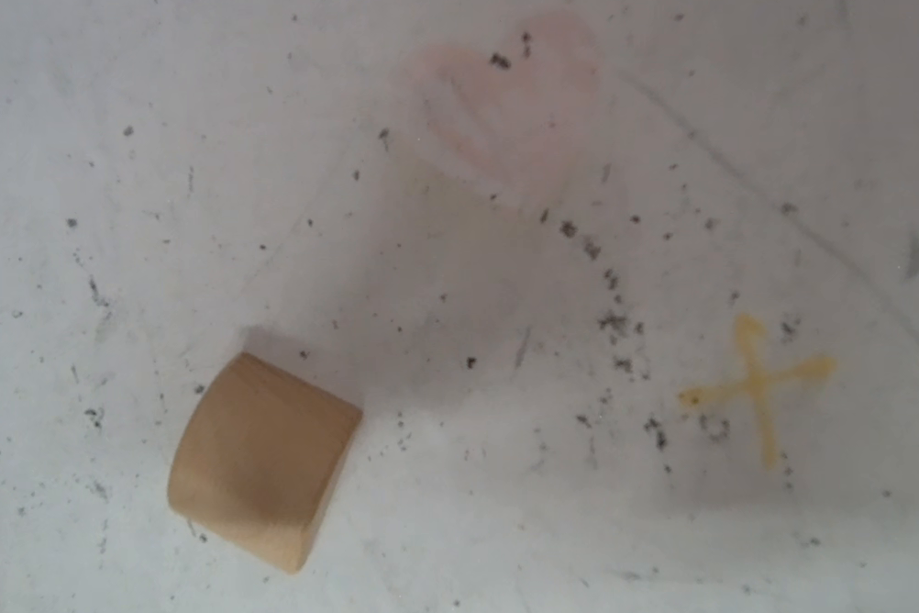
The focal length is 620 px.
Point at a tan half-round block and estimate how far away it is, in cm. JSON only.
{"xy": [268, 430], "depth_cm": 11.8}
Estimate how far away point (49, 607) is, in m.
0.150
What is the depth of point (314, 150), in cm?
12.2
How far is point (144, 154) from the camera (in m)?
0.129
